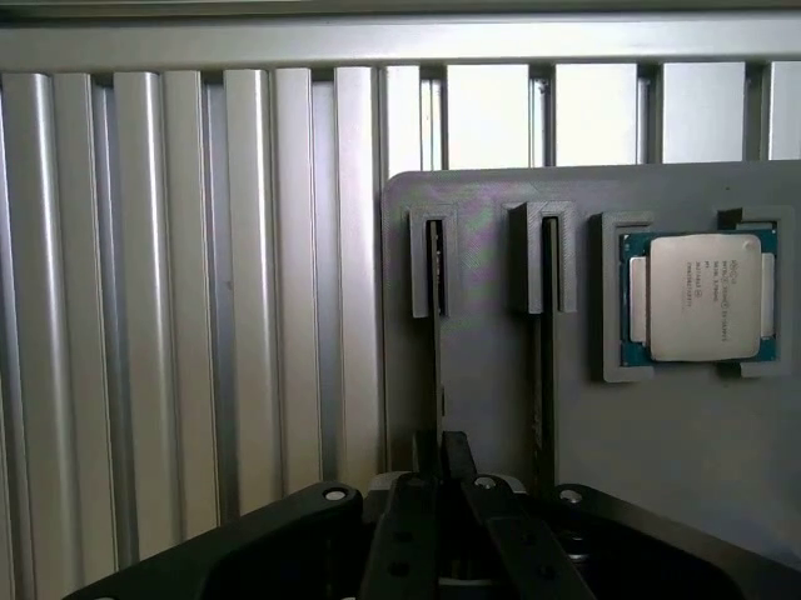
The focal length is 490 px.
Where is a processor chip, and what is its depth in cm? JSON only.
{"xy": [705, 275], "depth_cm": 16.2}
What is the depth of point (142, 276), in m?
0.182
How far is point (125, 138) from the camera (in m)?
0.179
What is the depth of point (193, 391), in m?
0.185
